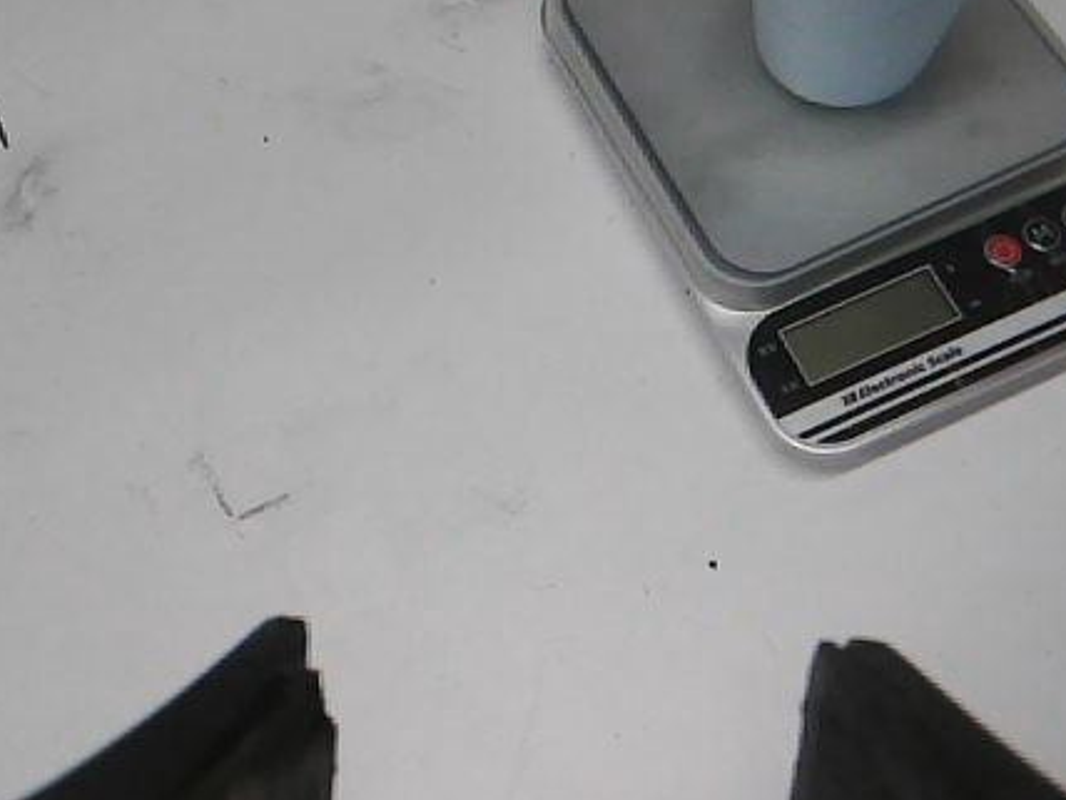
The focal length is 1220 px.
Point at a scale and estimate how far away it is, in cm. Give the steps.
Pixel: (900, 260)
Endpoints: (671, 246), (1049, 33)
Size in pixels = sqrt((1049 - 671)^2 + (246 - 33)^2) = 434 px
True size: about 14.4 cm
Depth = focal length * true size / size in pixels = 1220 * 14.4 / 434 = 40.5 cm
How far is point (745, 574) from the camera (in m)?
0.372
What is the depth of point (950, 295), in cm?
38.5
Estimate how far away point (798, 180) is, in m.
0.385
